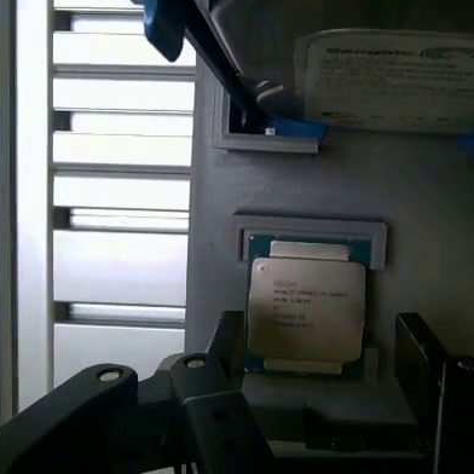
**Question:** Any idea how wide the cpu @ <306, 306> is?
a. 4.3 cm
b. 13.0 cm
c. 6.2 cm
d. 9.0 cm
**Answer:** a

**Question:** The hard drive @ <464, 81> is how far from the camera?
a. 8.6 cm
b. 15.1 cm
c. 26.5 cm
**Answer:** a

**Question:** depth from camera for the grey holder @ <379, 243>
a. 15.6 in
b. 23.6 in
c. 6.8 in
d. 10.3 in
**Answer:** c

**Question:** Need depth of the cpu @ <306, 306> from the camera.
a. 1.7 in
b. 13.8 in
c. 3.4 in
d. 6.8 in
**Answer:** d

